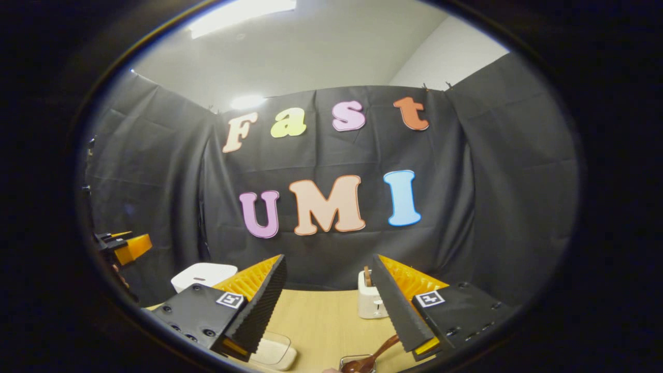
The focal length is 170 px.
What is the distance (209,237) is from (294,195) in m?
0.660

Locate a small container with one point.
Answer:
(358, 364)

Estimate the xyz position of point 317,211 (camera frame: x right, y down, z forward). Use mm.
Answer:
(-73, 114, 820)

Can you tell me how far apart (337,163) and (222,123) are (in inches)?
37.39

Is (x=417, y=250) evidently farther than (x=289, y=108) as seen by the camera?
No

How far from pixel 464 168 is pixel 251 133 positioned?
1337 mm

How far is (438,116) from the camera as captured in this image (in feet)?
2.835

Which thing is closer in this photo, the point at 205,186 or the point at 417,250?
the point at 417,250

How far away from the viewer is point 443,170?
77.9cm

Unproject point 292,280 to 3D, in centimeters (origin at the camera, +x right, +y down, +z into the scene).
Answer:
(-22.4, 56.5, 78.7)

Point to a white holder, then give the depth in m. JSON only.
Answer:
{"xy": [370, 300], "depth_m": 0.413}

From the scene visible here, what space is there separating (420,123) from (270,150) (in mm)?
937

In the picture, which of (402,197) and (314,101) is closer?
(402,197)

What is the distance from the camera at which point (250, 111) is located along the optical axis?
0.926 m

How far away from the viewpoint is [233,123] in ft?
3.023

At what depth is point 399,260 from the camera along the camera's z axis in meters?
0.724

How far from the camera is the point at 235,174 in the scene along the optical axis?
86.5 centimetres

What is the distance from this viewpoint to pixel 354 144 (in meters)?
0.874

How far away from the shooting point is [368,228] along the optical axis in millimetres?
792
